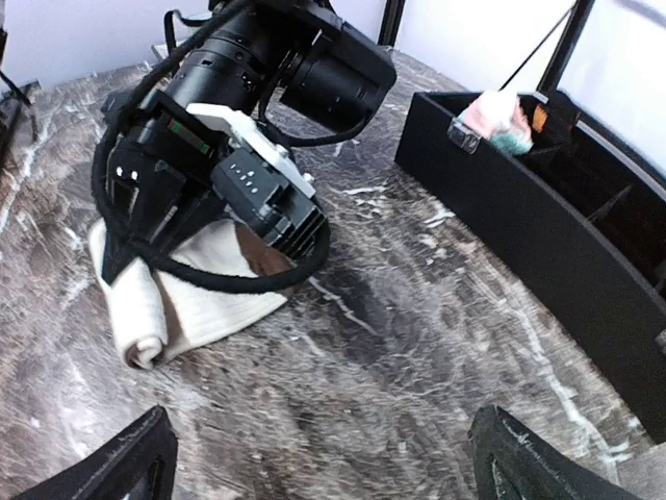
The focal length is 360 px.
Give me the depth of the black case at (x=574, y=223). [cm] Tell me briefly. About 19.8 cm from the camera.
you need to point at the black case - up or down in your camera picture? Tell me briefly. Up, toward the black case.
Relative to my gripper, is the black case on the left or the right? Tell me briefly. Right, that's it.
